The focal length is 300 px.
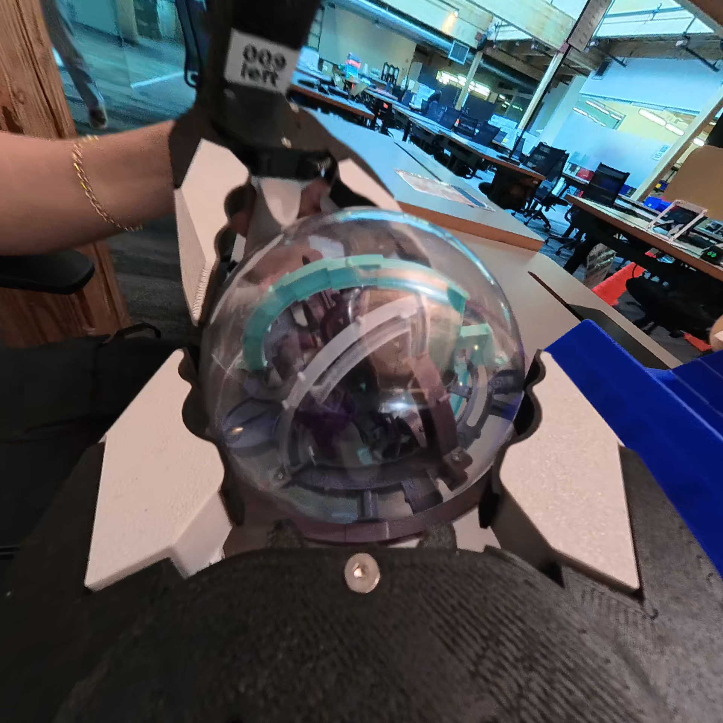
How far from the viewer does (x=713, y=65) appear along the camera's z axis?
15.443 ft

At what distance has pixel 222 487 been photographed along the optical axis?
6.7 centimetres

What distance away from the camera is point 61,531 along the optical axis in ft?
0.192

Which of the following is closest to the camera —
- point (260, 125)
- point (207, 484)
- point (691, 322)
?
point (207, 484)

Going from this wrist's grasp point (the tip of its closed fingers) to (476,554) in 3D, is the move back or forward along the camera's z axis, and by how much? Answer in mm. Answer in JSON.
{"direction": "back", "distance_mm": 101}

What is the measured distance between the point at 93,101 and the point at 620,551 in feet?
12.124

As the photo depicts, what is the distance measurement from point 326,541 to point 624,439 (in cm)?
24.7

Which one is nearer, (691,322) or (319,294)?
(319,294)

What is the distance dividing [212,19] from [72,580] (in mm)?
237

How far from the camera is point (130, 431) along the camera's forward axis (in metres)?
0.080

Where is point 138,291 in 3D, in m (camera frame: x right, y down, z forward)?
(-0.967, -0.302, 1.313)

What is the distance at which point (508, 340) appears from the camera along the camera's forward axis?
0.113 meters

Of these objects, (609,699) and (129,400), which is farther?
(129,400)

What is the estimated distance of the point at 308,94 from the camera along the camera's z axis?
2219mm

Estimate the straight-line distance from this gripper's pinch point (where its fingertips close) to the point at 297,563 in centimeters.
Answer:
11.3

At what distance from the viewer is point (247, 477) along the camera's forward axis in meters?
0.108

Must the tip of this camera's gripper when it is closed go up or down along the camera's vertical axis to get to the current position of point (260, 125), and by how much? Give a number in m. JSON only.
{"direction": "up", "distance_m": 0.121}

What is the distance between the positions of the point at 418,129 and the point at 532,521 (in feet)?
17.838

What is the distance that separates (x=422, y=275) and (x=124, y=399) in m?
0.275

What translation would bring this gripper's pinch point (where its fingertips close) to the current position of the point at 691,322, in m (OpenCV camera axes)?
(2.003, -0.220, 1.689)

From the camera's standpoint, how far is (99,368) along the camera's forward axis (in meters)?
0.268

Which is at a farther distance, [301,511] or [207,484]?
[301,511]

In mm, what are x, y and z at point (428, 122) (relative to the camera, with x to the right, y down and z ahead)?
(1016, -3612, 4586)

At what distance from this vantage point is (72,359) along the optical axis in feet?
0.871

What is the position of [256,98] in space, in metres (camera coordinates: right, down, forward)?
(-0.064, -0.160, 0.184)

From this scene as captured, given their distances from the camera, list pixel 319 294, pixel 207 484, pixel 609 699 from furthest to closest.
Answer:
pixel 319 294 > pixel 207 484 > pixel 609 699

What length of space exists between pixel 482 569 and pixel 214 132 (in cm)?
21.8
